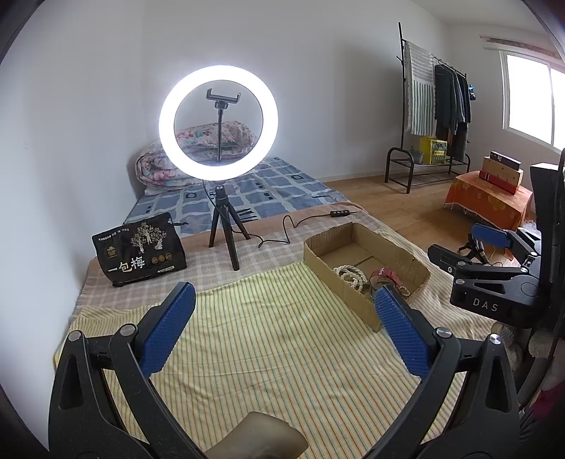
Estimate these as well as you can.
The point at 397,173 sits 85.9 inches from the camera.
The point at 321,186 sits 41.4 inches from the camera.
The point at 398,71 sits 66.3 inches from the camera.
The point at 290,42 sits 51.9 inches from the camera.
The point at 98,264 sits 19.3 inches from the camera.
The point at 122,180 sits 33.8 inches from the camera.
